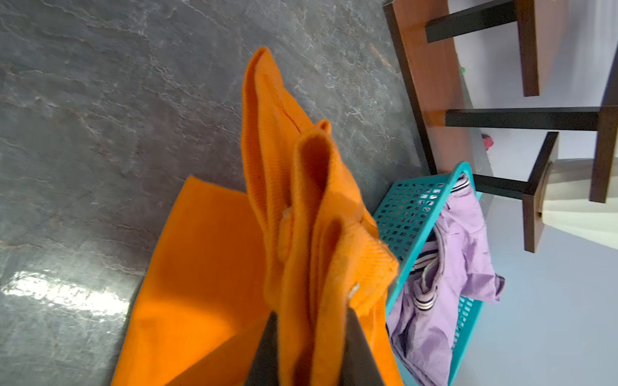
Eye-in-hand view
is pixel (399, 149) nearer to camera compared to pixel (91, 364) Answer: No.
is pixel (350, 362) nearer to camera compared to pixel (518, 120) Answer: Yes.
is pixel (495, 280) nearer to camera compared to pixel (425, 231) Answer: No.
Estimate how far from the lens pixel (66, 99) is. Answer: 16.7 cm.
